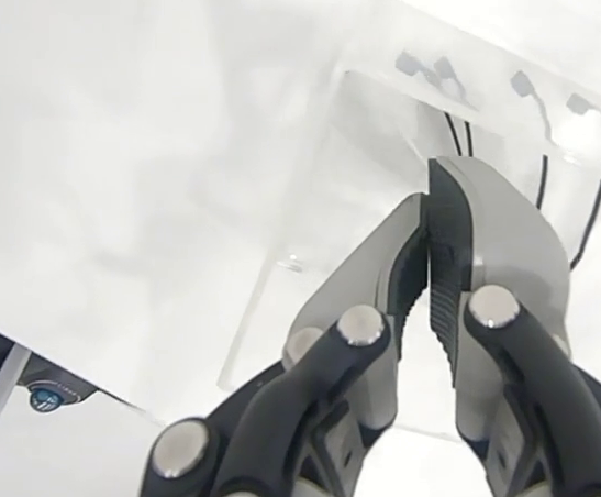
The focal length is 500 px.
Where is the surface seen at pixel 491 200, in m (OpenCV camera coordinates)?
(0.040, -0.010, 0.096)

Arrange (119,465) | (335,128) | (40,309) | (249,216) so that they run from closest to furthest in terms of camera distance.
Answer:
(335,128) → (249,216) → (40,309) → (119,465)

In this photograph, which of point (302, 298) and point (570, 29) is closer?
point (570, 29)

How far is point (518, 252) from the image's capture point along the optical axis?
9.1 centimetres

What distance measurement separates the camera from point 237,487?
7.1 centimetres

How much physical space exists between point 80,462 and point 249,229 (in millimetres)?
1931

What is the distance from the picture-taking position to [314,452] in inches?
3.09

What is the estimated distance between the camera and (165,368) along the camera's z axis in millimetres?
211

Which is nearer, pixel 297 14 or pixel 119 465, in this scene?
pixel 297 14

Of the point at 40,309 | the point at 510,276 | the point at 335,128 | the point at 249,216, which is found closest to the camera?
the point at 510,276

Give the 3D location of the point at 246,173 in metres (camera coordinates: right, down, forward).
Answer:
(-0.013, -0.022, 0.142)

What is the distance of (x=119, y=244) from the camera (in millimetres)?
170

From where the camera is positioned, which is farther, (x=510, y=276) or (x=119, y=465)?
(x=119, y=465)

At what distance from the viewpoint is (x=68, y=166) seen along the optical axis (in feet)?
0.499

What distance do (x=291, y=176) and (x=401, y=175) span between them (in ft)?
0.100

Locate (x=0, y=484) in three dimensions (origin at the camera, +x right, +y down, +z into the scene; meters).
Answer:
(-0.926, 0.749, 2.029)

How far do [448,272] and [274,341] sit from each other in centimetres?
9.9

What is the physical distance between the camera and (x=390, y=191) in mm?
137

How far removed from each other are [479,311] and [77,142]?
116 millimetres

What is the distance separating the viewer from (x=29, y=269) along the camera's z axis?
0.602ft

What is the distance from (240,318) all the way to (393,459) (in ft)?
0.368

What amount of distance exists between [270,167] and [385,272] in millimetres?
53

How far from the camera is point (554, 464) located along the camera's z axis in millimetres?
63
